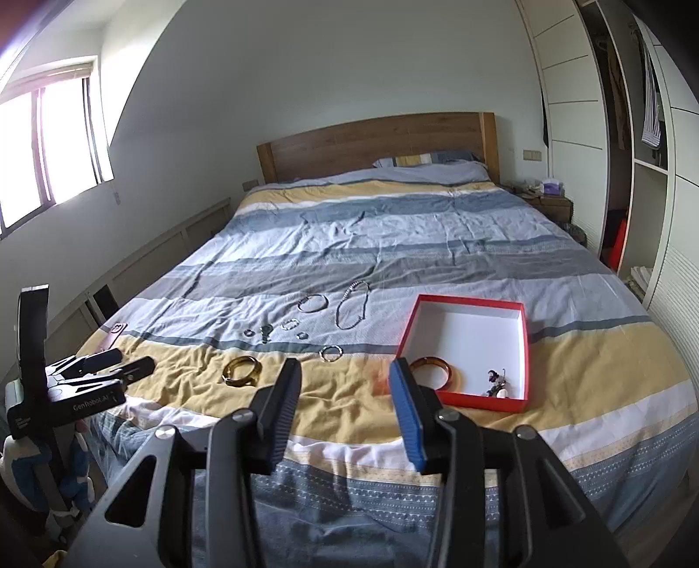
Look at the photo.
Input: Does the gap between the lens and the point at (181, 223) exceed 0.8 m? Return a boolean.
Output: true
Input: Estimate the distance between the camera and the point at (524, 405). Round it.
Output: 0.3 m
Input: I want to know how far the point at (452, 327) is from the camera. Round it.
Output: 0.5 m
Input: From where this photo was taken, how far away is the point at (457, 278)? Round it.
Output: 0.6 m
Input: Estimate the distance between the camera and the point at (216, 122). Round it.
Output: 1.8 m
